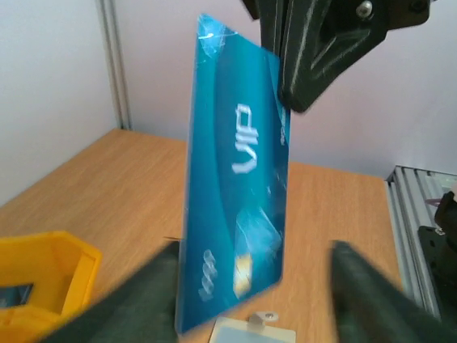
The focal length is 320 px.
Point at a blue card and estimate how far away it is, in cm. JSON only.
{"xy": [232, 243], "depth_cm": 9.5}
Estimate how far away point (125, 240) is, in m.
0.522
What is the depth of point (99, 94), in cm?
78.4
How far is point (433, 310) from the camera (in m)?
0.082
